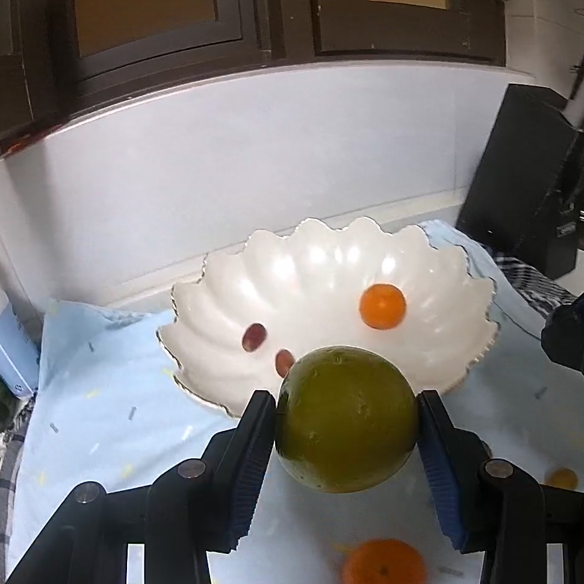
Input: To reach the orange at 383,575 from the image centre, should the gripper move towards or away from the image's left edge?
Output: away from
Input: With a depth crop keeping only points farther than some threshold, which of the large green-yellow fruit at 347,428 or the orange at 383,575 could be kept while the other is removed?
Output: the orange
